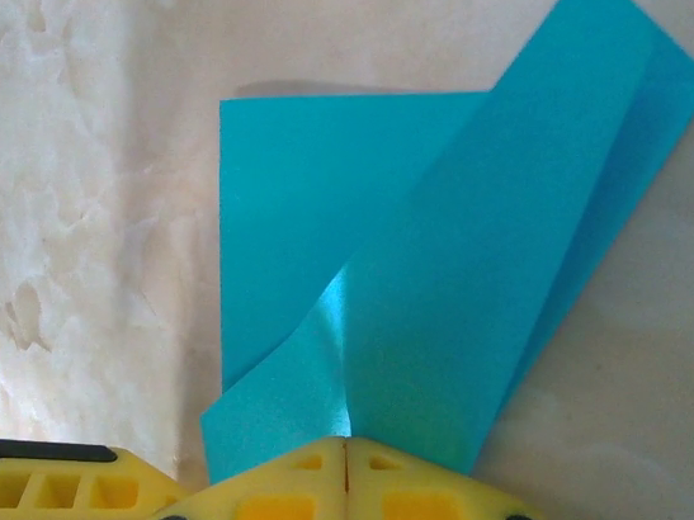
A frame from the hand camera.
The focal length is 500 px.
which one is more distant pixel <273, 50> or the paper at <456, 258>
pixel <273, 50>
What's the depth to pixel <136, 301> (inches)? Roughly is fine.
5
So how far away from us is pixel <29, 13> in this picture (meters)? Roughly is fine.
0.16
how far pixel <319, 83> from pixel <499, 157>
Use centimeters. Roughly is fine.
4
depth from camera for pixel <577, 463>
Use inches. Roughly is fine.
3
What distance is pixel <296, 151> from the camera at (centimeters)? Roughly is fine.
9
